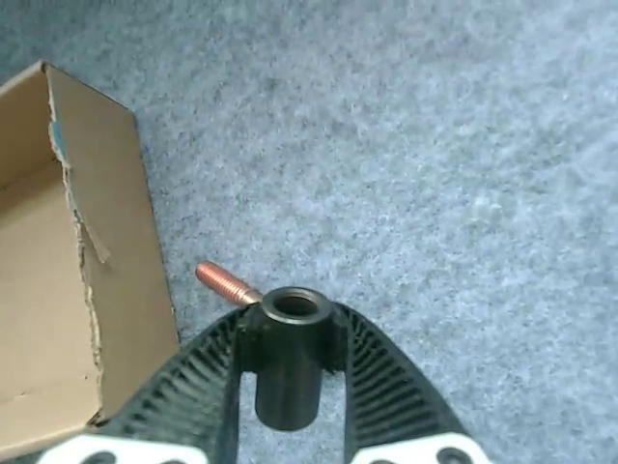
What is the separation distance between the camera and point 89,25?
10.14 inches

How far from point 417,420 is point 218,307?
0.129 meters

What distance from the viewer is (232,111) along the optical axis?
208 millimetres

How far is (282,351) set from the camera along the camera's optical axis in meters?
0.111

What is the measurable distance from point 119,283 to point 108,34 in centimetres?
15.8

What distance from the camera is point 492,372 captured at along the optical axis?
0.149m

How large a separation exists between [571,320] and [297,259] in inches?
3.99

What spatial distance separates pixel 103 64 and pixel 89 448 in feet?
0.770

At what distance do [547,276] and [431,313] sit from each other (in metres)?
0.041

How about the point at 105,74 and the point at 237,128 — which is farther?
the point at 105,74

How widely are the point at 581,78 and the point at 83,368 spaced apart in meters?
0.251

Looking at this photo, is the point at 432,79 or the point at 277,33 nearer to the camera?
the point at 432,79

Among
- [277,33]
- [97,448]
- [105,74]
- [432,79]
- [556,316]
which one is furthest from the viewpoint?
[105,74]

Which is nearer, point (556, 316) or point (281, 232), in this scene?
point (556, 316)

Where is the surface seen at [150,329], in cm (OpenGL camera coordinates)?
(-7.2, -4.1, -18.4)

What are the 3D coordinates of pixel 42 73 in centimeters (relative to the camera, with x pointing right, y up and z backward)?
(-12.1, 6.9, -18.9)

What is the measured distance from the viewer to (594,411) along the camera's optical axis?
0.449ft

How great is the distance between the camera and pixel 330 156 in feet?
0.606

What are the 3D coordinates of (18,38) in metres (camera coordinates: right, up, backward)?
(-0.196, 0.127, -0.282)

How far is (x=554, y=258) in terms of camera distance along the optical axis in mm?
147

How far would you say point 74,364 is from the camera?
0.722 feet

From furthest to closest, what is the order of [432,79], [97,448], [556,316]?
[432,79] > [556,316] > [97,448]

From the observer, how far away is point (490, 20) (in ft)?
0.551
